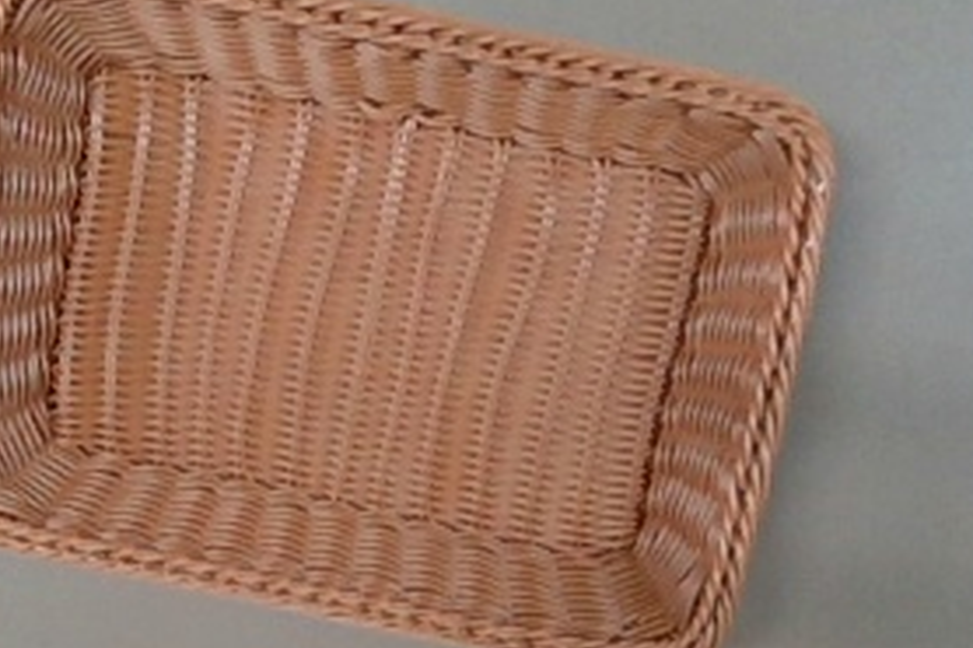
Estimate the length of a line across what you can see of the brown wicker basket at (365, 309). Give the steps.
Real size ≈ 24.3 cm
Edge pixels: (299, 604), (423, 15)
Size in pixels = √((423 - 299)² + (604 - 15)²) = 602 px
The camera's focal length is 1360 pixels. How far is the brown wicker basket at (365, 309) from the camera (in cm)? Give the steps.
Depth = focal length · real size / size in pixels = 1360 · 24.3 / 602 = 54.9 cm
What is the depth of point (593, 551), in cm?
61.9
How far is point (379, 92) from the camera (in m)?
0.574
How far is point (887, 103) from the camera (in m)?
0.588
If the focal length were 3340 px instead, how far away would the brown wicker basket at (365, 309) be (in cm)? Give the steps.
Depth = focal length · real size / size in pixels = 3340 · 24.3 / 602 = 134.8 cm
